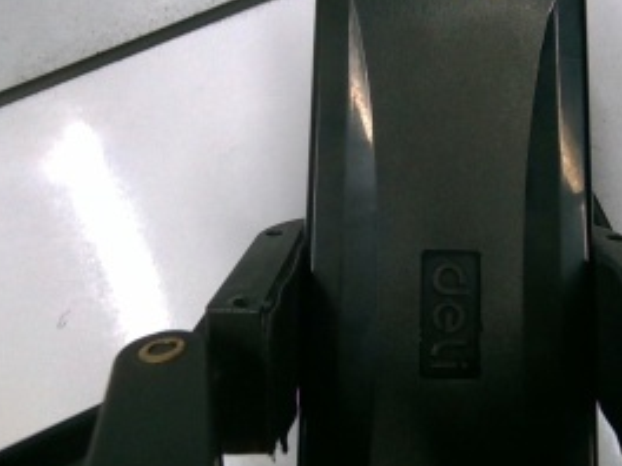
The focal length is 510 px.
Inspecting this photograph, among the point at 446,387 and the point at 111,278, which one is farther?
the point at 111,278

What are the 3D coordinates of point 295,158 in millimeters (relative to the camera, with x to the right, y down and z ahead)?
(-3, -17, 118)

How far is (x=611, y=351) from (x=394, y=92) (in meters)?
0.05

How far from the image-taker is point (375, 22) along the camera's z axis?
0.264 ft

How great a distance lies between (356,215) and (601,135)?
0.255 feet

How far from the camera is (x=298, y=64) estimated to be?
12.0cm

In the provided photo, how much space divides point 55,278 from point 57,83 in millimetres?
44

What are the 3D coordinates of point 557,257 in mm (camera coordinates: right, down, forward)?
(37, 4, 73)

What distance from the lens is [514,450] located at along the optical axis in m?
0.07

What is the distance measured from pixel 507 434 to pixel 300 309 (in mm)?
35

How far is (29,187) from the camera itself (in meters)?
0.12

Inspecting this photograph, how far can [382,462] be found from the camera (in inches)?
2.91

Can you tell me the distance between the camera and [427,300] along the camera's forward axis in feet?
0.24

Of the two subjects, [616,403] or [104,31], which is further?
[104,31]

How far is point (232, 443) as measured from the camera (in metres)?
0.07

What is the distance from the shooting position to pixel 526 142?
0.247 ft

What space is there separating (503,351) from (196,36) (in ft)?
0.32

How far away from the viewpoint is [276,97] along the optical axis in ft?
0.39

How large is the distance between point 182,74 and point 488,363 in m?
0.09

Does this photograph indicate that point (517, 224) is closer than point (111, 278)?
Yes

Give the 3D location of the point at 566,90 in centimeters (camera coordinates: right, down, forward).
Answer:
(4.0, -2.3, 7.5)
